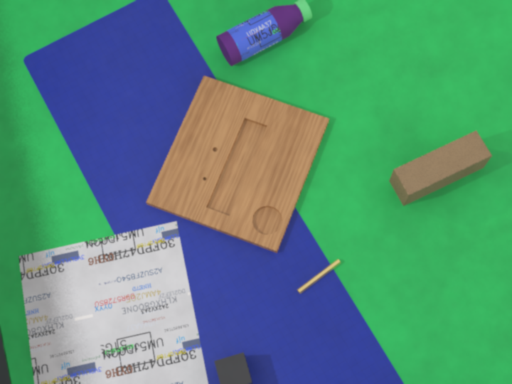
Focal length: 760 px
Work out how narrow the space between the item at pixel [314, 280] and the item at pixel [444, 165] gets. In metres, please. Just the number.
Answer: 0.11
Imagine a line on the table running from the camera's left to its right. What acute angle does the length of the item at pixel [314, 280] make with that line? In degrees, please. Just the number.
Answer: 37
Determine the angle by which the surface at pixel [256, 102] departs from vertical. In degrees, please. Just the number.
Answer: 90
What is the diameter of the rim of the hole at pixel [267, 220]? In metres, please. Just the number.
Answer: 0.04
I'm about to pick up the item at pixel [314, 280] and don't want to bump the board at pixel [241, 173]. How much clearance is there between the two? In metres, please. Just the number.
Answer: 0.05
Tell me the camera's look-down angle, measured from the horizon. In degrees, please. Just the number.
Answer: 72
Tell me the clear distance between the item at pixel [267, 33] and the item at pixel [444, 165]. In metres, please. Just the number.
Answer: 0.24
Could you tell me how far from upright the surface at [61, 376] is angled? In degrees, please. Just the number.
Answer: 90
